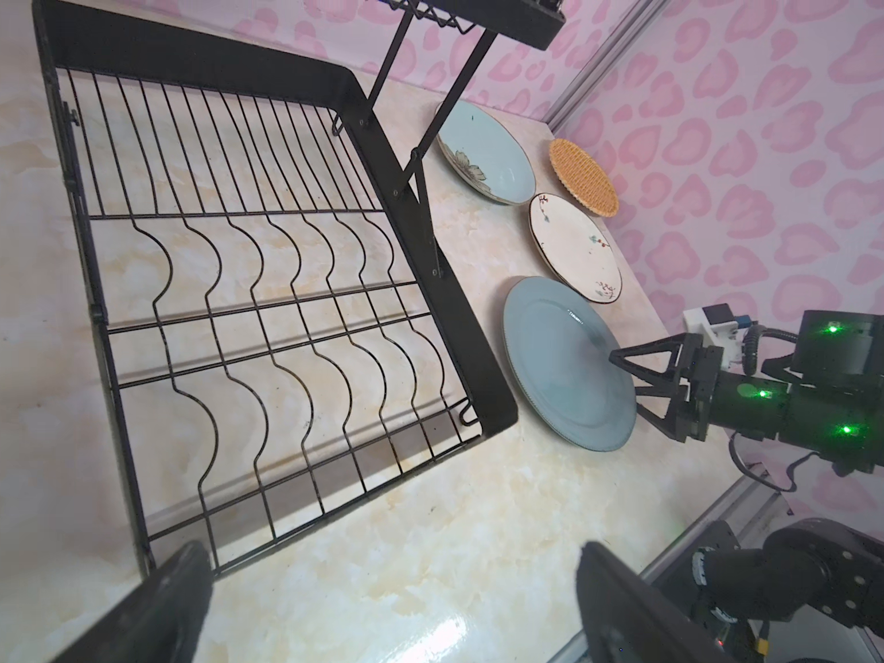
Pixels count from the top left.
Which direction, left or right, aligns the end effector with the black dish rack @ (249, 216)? Left, no doubt.
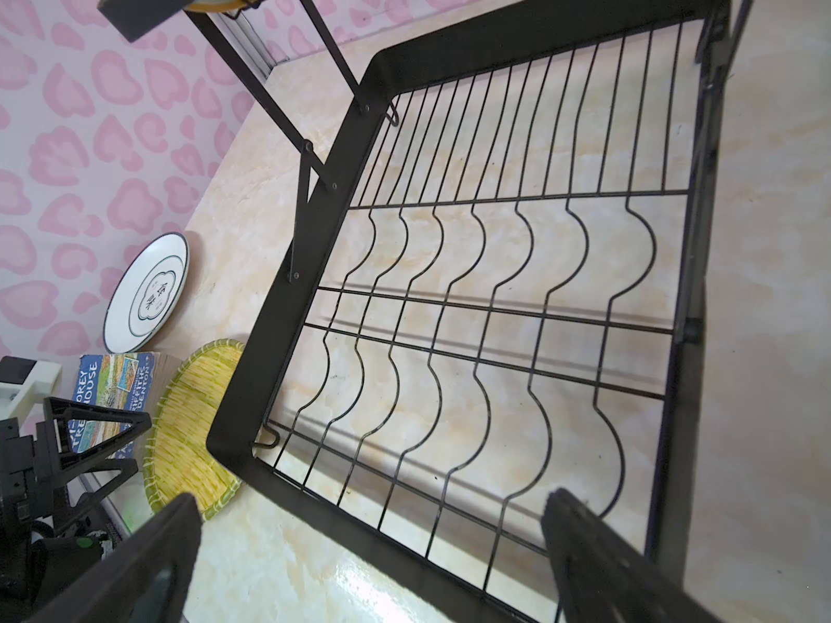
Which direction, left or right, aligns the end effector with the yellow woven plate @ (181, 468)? Left, no doubt.
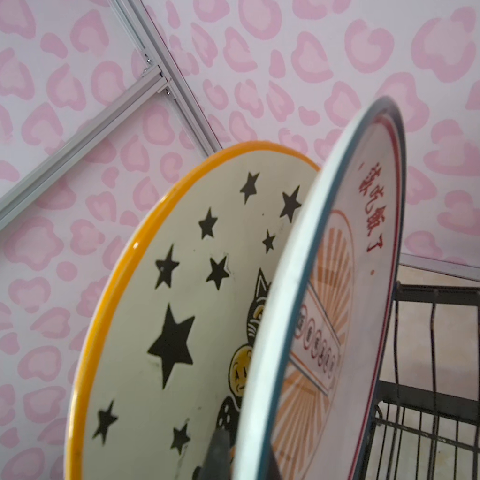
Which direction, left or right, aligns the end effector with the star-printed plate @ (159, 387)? Left, no doubt.
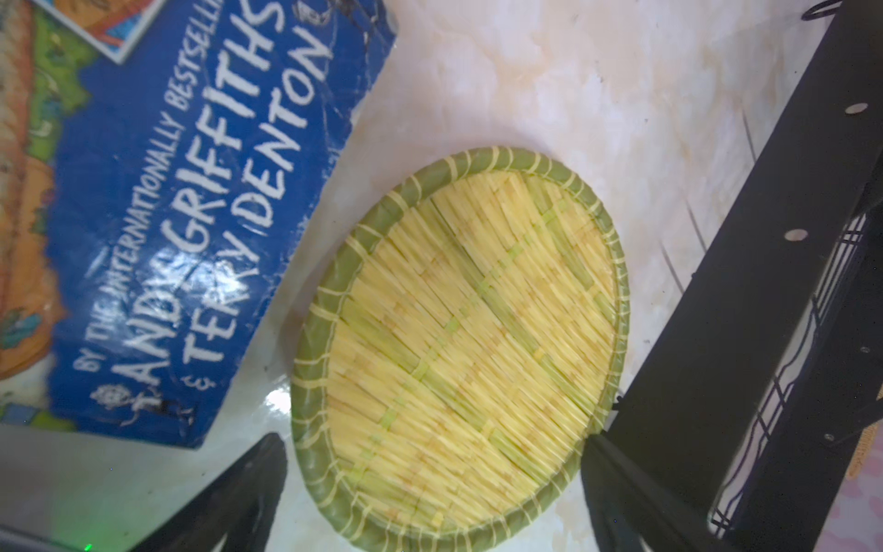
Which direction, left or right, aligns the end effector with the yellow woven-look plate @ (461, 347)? Right, no doubt.
